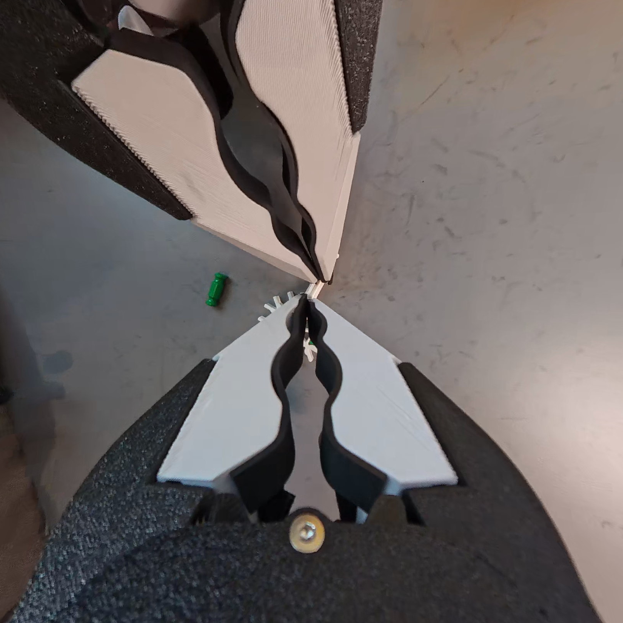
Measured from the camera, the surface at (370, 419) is 3 inches away.
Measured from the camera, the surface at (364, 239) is 6 inches away.
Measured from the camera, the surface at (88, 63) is 3 inches away.
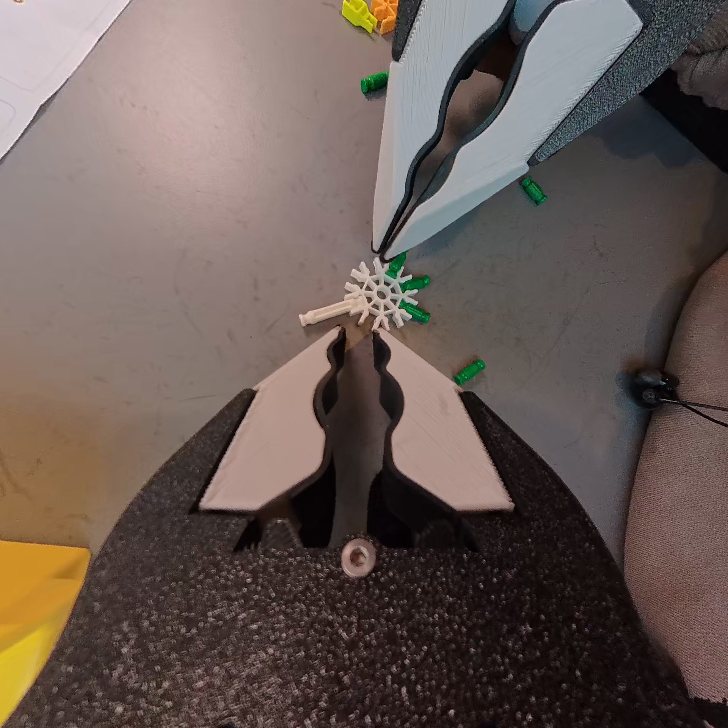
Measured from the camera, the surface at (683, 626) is 6 inches away.
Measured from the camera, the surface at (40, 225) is 5 inches away.
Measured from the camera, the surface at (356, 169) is 7 inches away.
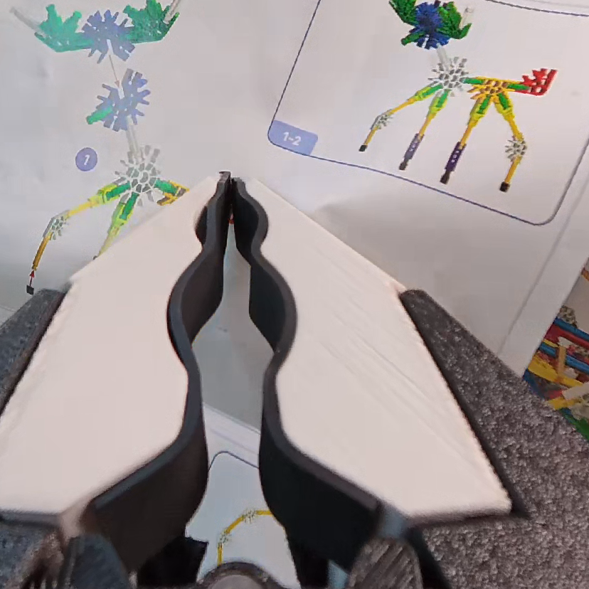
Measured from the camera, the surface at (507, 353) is 5 inches away.
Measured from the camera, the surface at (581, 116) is 5 inches away.
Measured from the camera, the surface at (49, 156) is 6 inches away.
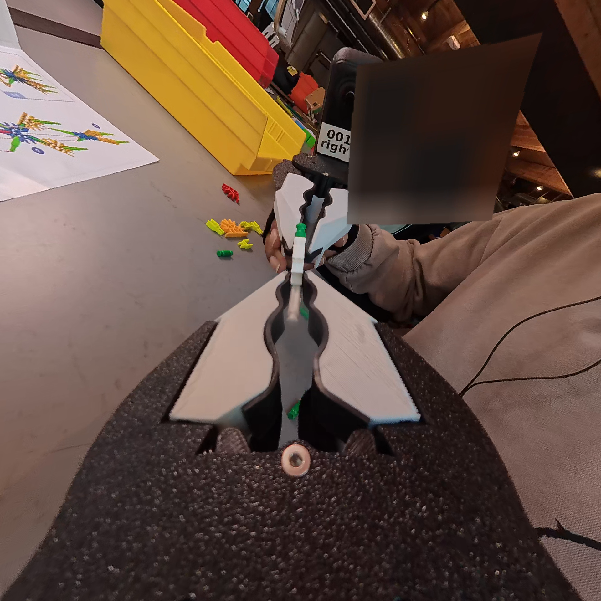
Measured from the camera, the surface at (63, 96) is 10 inches away.
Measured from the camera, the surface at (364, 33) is 195 inches away.
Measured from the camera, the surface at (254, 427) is 3 inches away.
